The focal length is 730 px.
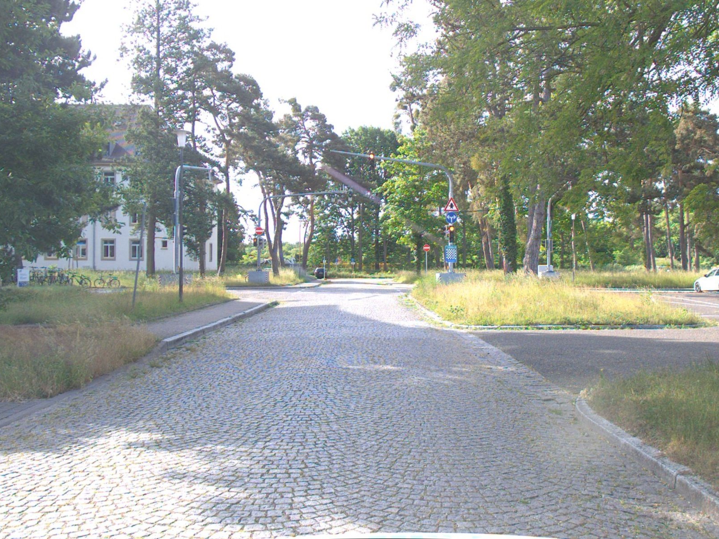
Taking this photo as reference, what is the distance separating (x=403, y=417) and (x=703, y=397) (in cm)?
291

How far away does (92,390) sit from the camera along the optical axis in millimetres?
9805

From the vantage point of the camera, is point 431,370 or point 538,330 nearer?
point 431,370

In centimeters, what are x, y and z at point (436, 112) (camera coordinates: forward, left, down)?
(982, -105, -203)

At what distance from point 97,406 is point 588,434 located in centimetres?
549

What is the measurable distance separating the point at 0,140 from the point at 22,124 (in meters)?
1.07

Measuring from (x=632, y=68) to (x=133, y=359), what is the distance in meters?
8.93

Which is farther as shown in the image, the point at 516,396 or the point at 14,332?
the point at 14,332

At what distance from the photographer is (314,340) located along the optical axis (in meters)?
14.9

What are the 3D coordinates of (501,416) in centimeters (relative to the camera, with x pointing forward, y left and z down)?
(762, -150, 148)

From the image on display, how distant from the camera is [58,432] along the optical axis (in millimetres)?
7142

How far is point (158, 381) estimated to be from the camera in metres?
10.1

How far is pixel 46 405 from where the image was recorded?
8.71 metres

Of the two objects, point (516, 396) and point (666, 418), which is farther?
point (516, 396)

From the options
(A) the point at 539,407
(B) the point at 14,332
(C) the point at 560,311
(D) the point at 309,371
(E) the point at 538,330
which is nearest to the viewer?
(A) the point at 539,407

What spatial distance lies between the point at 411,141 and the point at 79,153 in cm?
5729

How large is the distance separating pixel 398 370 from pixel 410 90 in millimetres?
3844

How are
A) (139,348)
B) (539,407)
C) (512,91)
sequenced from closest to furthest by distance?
(539,407) → (512,91) → (139,348)

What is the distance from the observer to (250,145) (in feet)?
182

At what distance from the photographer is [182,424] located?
7.12 metres

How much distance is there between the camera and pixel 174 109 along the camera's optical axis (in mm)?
53196

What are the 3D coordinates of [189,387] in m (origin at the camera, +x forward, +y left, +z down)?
(9.62, 2.23, 1.48)

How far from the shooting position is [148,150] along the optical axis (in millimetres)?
52237
